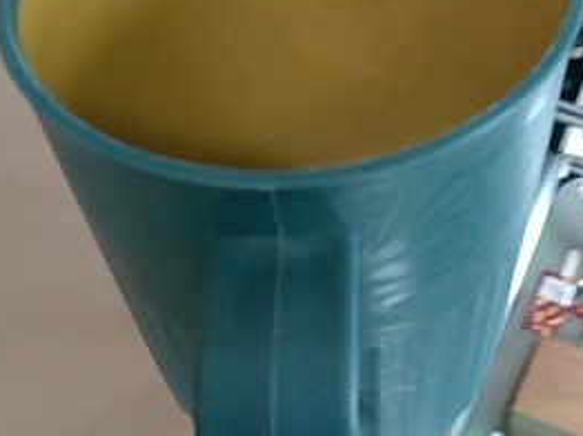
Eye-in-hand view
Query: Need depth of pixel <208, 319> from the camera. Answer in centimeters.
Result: around 10.0 centimeters
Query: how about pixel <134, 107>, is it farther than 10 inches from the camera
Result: nope
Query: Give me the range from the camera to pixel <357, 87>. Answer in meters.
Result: around 0.165 meters
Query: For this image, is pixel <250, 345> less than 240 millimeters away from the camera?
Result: yep
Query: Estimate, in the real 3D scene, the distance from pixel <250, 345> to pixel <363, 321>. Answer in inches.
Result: around 1.0 inches
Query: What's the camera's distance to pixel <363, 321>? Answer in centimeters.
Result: around 11.8 centimeters
